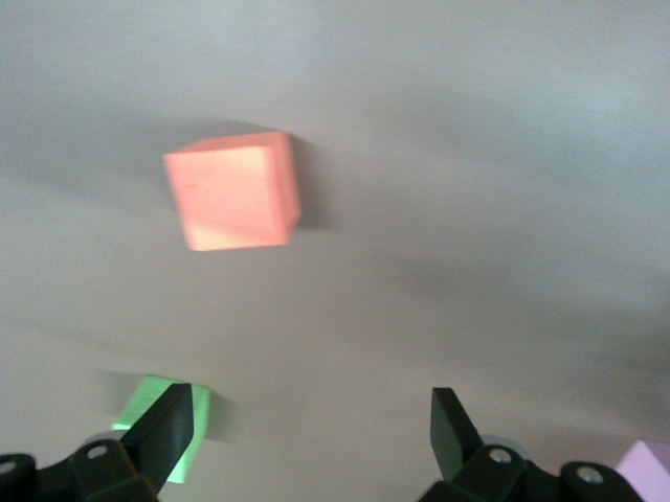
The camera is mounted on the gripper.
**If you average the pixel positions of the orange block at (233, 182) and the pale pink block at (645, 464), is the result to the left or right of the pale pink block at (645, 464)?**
left

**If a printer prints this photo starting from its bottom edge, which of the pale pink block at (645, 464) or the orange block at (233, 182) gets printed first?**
the pale pink block

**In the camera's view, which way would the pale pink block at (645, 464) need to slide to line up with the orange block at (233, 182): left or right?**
left

